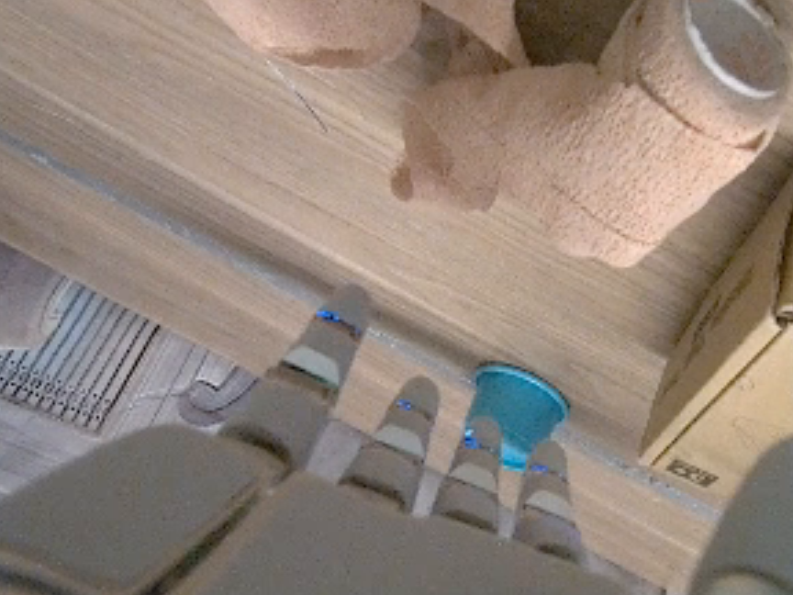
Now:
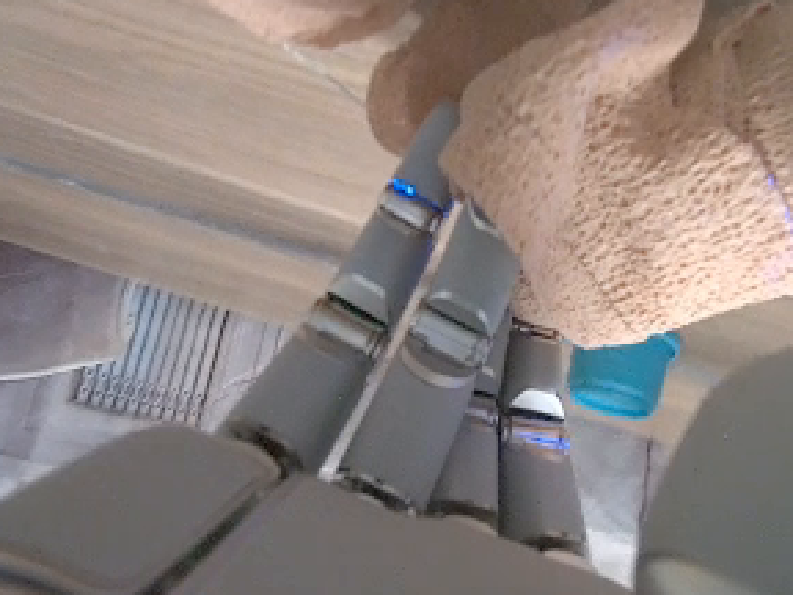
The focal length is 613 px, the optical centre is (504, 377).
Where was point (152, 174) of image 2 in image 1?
[123, 162]
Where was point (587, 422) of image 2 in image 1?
hidden
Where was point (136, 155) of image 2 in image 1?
[113, 140]
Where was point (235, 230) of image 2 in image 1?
[187, 232]
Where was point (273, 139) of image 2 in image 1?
[241, 144]
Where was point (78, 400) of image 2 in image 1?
out of view
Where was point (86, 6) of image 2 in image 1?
out of view
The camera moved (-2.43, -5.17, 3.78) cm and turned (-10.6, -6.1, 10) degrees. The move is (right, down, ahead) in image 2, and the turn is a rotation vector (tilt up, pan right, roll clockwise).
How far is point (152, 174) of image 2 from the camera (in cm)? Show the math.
In image 1: (123, 162)
Lens distortion: small, but non-square pixels can throw off triangulation
Depth ≈ 36.6 cm
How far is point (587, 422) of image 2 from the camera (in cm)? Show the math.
In image 1: hidden, so can't triangulate
Depth ≈ 70.4 cm
